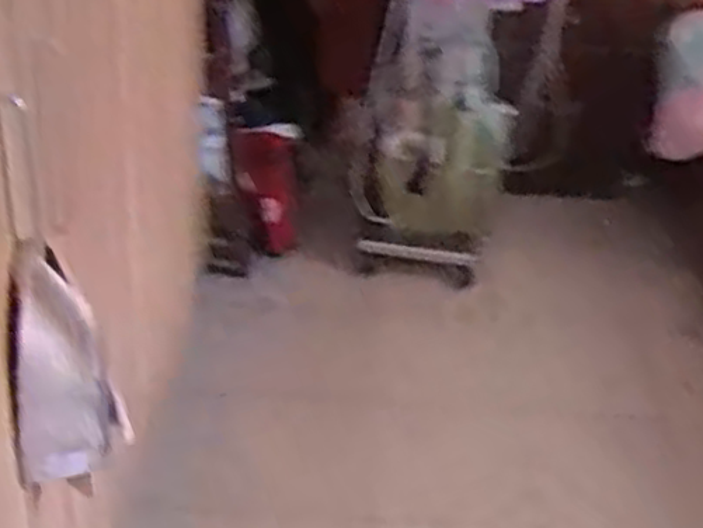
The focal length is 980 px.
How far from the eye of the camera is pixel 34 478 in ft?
2.762

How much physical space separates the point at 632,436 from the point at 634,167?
0.617 m

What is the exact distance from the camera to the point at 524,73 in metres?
1.981

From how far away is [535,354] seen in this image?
2.001 m

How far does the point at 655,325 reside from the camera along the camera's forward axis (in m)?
1.993

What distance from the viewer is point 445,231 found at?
83.67 inches

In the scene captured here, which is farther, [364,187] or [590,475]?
[364,187]

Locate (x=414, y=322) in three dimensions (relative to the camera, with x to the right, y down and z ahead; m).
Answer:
(0.135, 0.125, 2.107)

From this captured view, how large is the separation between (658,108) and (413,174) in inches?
20.70

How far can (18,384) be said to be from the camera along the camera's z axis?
796mm

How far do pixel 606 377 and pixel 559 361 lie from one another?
96 millimetres

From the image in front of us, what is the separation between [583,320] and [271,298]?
656 millimetres

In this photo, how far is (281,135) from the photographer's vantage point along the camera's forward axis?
6.689ft

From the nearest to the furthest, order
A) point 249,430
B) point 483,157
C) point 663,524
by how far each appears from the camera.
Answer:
point 663,524 → point 249,430 → point 483,157

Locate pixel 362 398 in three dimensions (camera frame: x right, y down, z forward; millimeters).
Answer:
(22, 266, 1945)

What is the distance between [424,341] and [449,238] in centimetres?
24.3

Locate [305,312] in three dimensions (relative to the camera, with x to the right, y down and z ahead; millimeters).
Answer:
(-100, 105, 2108)

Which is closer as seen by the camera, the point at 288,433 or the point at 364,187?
the point at 288,433

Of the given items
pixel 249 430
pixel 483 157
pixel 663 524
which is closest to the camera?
pixel 663 524

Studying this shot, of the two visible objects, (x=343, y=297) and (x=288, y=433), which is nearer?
(x=288, y=433)

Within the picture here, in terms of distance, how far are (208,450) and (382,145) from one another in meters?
0.709

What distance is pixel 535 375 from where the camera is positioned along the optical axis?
196.7 centimetres

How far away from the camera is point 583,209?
7.292 feet
